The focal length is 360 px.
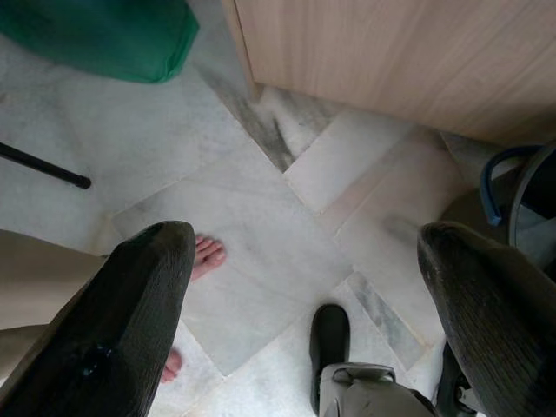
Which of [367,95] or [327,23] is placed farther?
[367,95]

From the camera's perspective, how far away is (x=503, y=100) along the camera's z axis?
1.484 ft

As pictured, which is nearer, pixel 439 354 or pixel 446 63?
pixel 446 63

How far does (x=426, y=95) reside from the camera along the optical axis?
0.496 metres

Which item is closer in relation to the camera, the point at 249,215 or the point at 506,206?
the point at 506,206

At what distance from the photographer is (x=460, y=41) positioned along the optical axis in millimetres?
367

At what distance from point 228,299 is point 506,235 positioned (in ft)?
1.519

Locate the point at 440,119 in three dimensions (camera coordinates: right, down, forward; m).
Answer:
(0.257, -0.143, 0.567)

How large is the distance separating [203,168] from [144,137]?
0.465ft

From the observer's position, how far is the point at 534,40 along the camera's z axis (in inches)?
13.28

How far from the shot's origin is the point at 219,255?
0.666 metres

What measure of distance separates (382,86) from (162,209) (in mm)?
464

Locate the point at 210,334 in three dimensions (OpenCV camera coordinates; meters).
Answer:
(-0.133, 0.237, 0.650)

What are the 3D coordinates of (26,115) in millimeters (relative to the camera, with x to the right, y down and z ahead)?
(-545, -195, 741)

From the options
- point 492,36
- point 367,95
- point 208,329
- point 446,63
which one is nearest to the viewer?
point 492,36

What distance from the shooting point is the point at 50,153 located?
0.720 metres

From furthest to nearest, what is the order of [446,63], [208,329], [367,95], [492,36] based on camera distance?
[208,329] > [367,95] > [446,63] > [492,36]

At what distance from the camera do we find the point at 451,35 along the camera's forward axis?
0.362m

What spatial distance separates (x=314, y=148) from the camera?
0.693m

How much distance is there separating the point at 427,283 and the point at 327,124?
0.631 metres

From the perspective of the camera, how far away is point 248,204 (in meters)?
0.686

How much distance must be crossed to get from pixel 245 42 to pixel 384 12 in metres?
0.209

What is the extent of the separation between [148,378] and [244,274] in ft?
1.984
